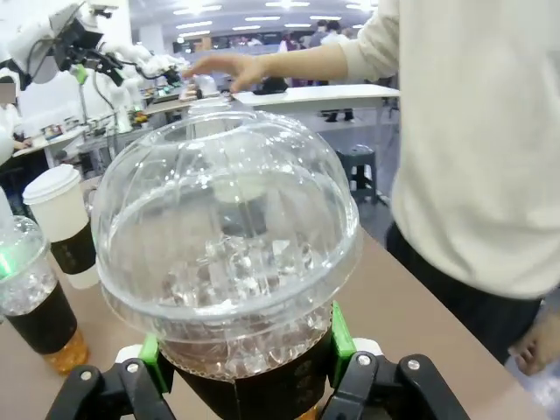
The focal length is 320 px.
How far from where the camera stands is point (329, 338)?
0.107 meters

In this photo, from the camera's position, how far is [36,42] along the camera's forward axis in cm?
42.2

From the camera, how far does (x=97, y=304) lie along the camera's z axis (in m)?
0.369

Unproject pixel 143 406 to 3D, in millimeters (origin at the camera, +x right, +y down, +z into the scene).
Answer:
(-38, 52, 71)

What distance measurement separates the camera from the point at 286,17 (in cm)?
518.4

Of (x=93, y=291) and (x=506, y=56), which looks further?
(x=93, y=291)

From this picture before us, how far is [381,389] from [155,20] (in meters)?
6.227

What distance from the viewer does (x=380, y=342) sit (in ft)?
0.980

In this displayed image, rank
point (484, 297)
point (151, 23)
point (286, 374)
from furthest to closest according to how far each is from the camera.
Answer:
1. point (151, 23)
2. point (484, 297)
3. point (286, 374)

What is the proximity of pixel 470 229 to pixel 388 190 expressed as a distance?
2468mm

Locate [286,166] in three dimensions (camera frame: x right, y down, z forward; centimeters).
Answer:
(0.2, -1.5, 9.1)

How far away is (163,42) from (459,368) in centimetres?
618.3

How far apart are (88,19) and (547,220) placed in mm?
795

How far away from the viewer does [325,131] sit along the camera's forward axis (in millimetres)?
4620

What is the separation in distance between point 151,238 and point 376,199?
100.82 inches

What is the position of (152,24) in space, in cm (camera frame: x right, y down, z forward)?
(-229.9, -350.7, 462.8)

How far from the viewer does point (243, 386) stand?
3.64 inches

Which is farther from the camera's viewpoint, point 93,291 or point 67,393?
point 93,291

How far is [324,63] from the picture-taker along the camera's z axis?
546mm

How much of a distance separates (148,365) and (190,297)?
1.45 inches

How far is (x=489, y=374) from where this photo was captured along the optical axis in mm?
237

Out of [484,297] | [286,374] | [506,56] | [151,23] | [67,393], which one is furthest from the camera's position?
[151,23]

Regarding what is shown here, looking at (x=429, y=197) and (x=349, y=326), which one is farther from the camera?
(x=429, y=197)
